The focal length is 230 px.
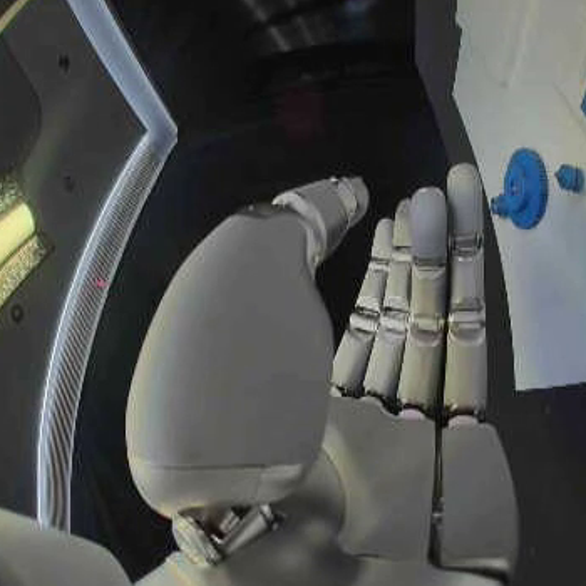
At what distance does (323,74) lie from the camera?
104.5 centimetres

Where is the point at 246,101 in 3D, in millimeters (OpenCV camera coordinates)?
(-318, -975, 1239)

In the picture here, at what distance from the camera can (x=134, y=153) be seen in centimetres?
131.4

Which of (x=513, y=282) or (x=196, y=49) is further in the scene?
(x=196, y=49)

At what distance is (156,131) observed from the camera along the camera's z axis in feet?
4.587

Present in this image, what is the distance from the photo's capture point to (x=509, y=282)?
171 millimetres

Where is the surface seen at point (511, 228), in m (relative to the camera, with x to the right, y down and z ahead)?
(0.220, -0.047, 0.158)

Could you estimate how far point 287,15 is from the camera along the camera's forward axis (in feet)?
2.725

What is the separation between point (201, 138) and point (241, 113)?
0.328 m

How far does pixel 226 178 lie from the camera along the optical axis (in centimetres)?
111.4

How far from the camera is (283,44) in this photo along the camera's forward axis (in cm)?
96.2

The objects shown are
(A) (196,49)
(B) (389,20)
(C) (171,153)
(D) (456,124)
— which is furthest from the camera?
(C) (171,153)

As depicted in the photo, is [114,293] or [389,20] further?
[114,293]

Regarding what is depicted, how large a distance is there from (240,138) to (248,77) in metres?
0.345

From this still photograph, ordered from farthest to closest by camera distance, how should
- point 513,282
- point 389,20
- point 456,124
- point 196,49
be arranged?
point 196,49 → point 389,20 → point 456,124 → point 513,282

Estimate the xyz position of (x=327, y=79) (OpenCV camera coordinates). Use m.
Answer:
(0.179, -0.974, 1.055)

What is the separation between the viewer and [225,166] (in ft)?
3.796

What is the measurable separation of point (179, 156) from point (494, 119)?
5.691ft

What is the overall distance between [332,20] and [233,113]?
2.544ft

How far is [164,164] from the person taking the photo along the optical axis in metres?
1.460

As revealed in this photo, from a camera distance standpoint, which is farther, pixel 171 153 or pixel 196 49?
pixel 171 153

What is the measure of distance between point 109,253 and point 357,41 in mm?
1847

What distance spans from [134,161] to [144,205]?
0.895ft
